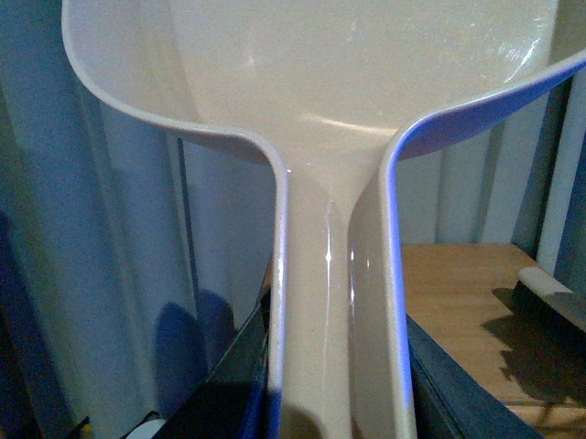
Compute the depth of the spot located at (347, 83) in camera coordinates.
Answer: 175mm.
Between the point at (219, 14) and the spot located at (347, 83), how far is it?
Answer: 82mm.
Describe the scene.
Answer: A large, glossy cream-coloured object fills the middle of the view, with a narrow stem that flares out wide at the top. Dark gripper parts are visible on both sides of its lower end. Behind it are a brown wooden surface with a pale object on it and a blue-grey backdrop with vertical folds.
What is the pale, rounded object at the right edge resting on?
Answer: A brown wooden surface
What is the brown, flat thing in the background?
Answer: It is a wooden surface, like a board or tabletop.
